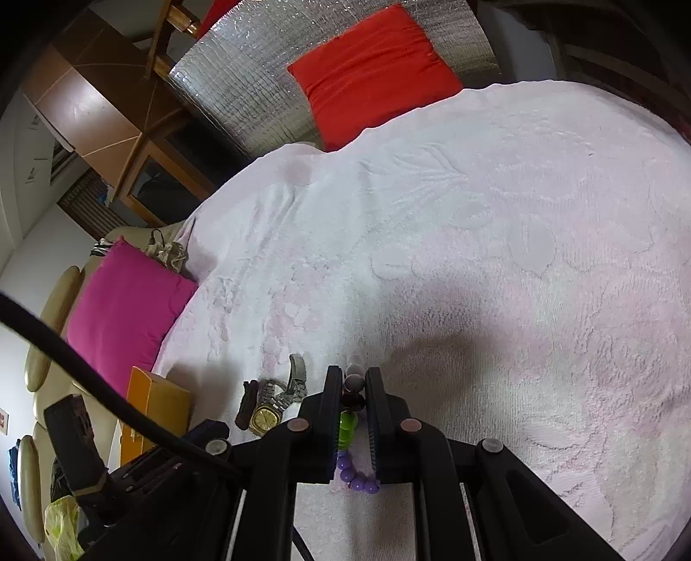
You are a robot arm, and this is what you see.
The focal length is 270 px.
In the actual world, point [548, 184] is how far from point [249, 114] in inches?
38.5 inches
i need the depth for point [276, 326]
Report lengths in inches.
10.5 inches
Is distance camera to point [249, 114] smaller than 62 inches? True or false?
True
